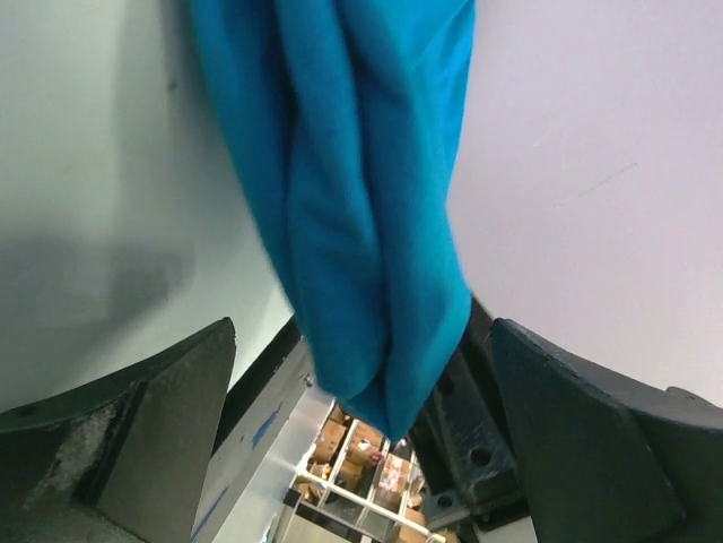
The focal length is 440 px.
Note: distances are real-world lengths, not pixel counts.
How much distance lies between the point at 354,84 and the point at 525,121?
65.9 cm

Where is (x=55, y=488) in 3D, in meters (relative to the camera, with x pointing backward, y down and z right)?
(-0.062, 0.031, -0.046)

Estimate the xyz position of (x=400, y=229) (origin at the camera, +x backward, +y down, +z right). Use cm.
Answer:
(-11.2, -1.1, 0.8)

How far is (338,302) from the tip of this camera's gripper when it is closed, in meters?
0.033

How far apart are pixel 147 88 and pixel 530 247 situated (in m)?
0.730

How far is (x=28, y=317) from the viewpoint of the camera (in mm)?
85

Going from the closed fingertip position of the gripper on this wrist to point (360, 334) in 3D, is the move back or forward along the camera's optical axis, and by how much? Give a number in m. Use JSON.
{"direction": "back", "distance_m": 0.026}

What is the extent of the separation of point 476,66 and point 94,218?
68.7 cm

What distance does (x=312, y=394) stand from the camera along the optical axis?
0.541 m

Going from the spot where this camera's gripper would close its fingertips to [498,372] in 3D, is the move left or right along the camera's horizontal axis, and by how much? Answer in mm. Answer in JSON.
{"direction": "right", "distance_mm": 43}

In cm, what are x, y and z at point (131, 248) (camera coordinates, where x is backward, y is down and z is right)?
(-10.7, -0.6, -5.9)

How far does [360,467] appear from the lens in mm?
4290

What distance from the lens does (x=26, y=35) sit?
0.210 feet

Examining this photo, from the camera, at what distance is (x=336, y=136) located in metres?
0.098

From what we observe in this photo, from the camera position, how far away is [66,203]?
0.083 m

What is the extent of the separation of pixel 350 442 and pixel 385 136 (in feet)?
14.951

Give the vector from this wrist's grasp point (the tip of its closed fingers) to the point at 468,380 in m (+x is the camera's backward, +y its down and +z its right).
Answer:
(-0.039, 0.029, 0.044)

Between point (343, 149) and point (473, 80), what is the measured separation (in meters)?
0.658

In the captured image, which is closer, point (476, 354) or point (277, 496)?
point (476, 354)

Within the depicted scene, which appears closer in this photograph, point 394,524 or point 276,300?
point 276,300

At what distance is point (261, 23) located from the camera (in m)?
0.094

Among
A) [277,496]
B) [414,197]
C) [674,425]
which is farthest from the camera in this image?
[277,496]

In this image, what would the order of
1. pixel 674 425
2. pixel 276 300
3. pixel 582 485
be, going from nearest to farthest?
pixel 674 425 < pixel 582 485 < pixel 276 300

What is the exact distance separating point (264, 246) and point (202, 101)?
40mm

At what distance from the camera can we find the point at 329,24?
0.090 metres

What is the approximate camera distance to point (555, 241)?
28.72 inches

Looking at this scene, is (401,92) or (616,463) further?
(401,92)
